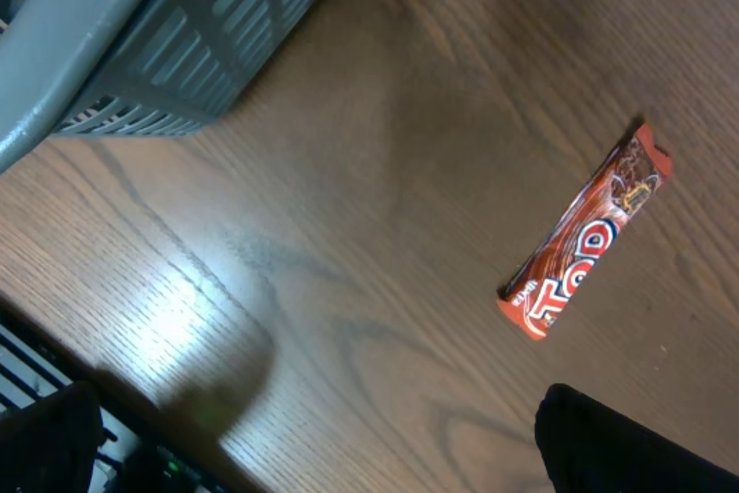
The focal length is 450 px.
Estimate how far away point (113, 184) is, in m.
0.368
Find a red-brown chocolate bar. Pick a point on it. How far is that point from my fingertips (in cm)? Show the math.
Where the fingertips would meet: pixel (313, 409), depth ≈ 9.5 cm
Red-brown chocolate bar: pixel (634, 171), depth ≈ 35.0 cm
Ahead = object depth - fingertip depth = 35.0 - 9.5 = 25.5 cm
Right of the fingertips ≈ 24.9 cm
Down from the fingertips ≈ -9.5 cm
Distance = √(ahead² + right² + down²) = √(25.5² + 24.9² + (-9.5)²) = 36.9 cm
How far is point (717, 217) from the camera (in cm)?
36.5
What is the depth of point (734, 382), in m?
0.381
